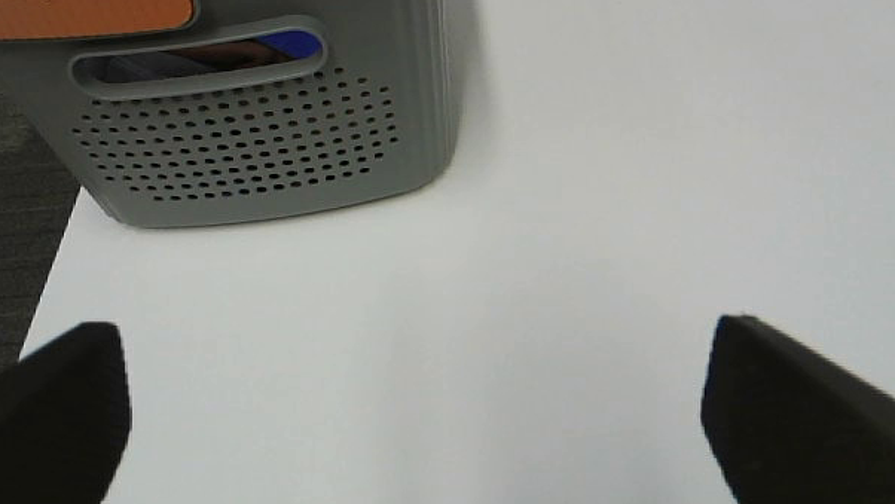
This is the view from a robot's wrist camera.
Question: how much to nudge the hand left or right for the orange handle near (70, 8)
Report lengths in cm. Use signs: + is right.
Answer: -14.2

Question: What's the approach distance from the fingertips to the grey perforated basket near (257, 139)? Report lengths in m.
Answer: 0.276

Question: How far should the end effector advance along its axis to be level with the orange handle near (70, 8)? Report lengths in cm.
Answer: 21.6

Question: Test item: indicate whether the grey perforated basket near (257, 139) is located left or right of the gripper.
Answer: left

